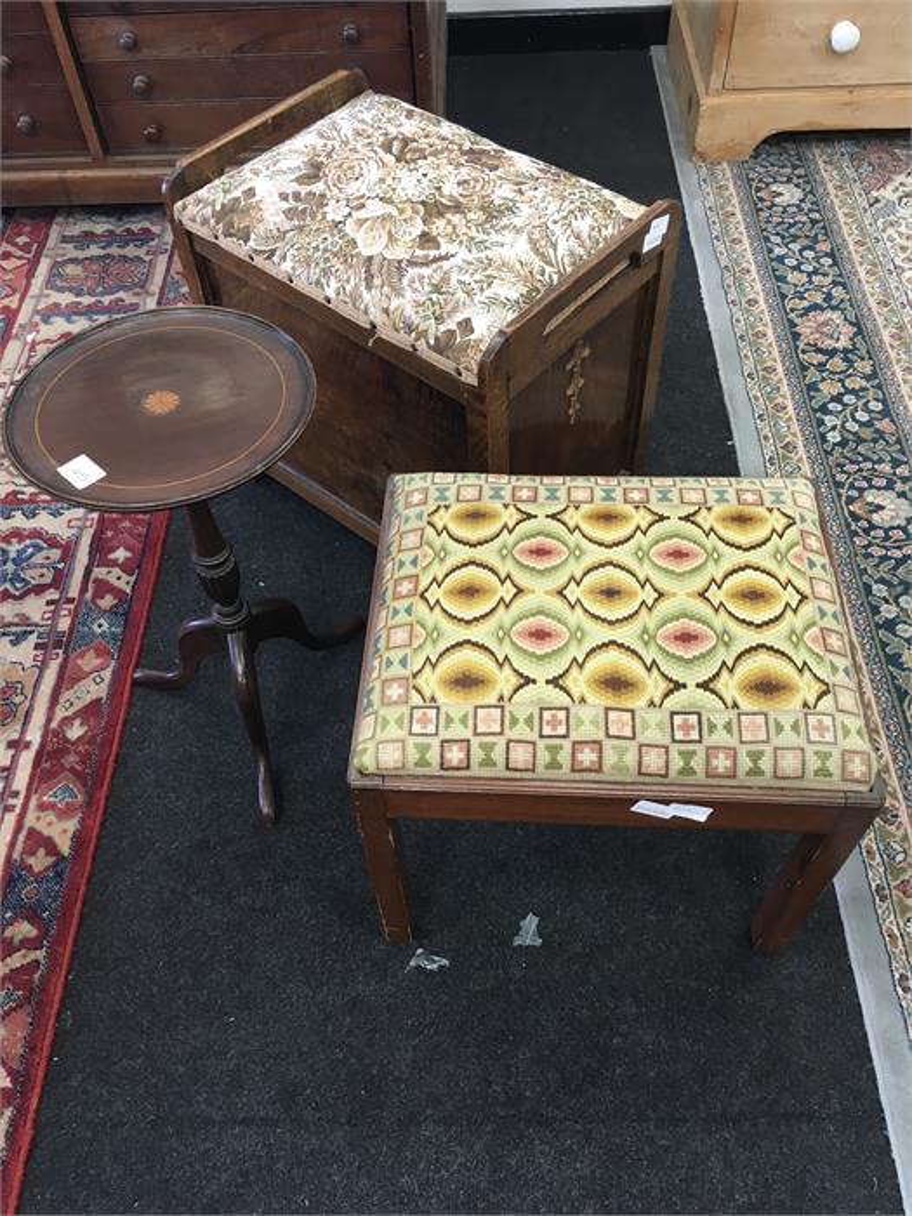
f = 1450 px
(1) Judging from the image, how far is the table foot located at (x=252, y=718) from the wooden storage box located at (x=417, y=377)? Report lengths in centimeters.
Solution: About 40.6 cm, straight-line.
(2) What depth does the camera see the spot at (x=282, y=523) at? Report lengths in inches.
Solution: Close to 73.6 in.
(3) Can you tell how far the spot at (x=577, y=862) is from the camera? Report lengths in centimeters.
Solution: 154.5 cm from the camera.
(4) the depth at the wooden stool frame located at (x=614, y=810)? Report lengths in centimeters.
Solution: Roughly 126.7 cm.
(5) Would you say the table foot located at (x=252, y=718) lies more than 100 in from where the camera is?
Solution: no
